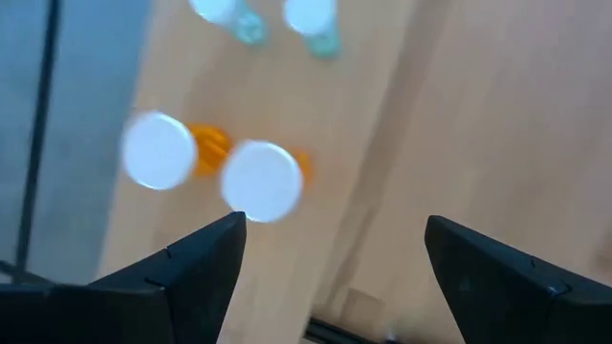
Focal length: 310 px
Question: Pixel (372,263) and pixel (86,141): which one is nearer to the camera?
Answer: Pixel (372,263).

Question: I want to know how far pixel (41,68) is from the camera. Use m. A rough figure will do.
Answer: Approx. 1.4 metres.

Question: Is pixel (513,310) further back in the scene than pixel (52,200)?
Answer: No.

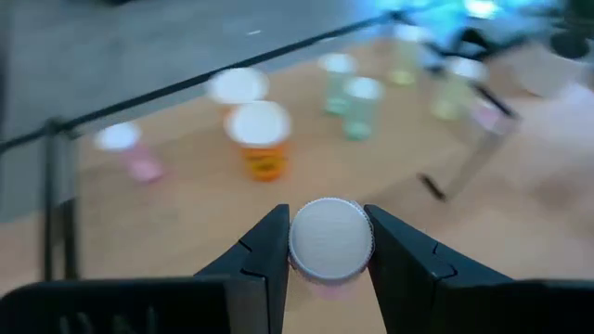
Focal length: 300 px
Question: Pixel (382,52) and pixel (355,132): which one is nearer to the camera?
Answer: Pixel (355,132).

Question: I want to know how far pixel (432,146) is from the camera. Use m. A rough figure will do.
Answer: Approx. 0.3 metres.

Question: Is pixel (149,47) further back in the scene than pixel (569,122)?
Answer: Yes.

